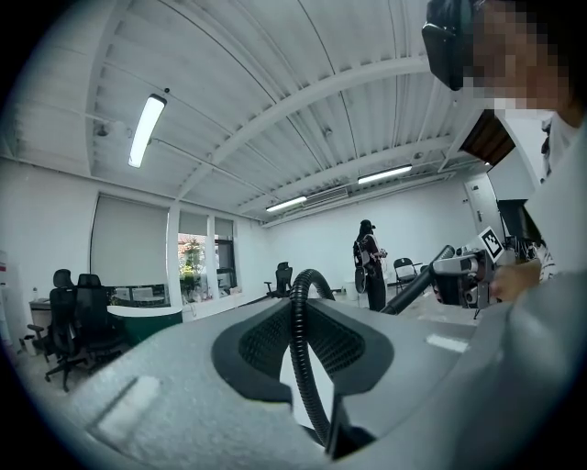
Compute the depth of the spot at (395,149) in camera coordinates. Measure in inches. Looks like 78.4 inches.
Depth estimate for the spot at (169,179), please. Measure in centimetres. Maybe 201.3 centimetres.
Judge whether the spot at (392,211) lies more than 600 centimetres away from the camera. No.
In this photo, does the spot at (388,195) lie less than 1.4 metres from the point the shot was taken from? No.
